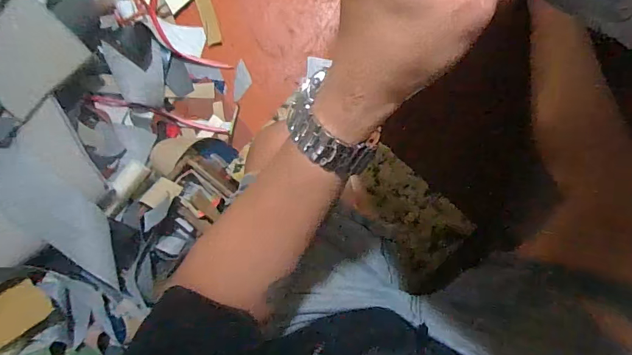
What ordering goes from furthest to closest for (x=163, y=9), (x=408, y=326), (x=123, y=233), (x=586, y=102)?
1. (x=163, y=9)
2. (x=123, y=233)
3. (x=586, y=102)
4. (x=408, y=326)

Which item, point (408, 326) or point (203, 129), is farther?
point (203, 129)

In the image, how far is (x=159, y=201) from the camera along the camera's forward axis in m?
0.61

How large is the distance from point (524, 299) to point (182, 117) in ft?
1.88

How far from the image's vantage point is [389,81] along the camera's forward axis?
7.91 inches

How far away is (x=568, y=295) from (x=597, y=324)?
0.04 meters

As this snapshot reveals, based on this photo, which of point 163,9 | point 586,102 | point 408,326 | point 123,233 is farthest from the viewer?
point 163,9

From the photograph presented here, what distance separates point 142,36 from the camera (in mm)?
639

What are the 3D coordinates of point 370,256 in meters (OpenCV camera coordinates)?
(0.067, 0.098, 0.501)

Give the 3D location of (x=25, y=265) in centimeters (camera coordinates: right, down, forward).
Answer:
(-41.5, 12.6, 57.9)

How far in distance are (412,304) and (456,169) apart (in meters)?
0.25

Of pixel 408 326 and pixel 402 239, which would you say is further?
pixel 402 239

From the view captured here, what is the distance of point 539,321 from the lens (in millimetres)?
494

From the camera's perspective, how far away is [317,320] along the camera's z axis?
1.406 ft

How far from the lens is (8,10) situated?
59.8 cm

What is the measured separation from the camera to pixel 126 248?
0.62 metres

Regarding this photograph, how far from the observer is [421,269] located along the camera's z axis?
63.0cm

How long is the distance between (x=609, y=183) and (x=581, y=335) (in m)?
0.21

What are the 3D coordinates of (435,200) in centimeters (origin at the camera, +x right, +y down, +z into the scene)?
(18.7, 3.7, 63.5)

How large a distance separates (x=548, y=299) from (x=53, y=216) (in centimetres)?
67.4

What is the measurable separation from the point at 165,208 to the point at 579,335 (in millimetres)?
572

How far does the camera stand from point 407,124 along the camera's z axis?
63.1cm
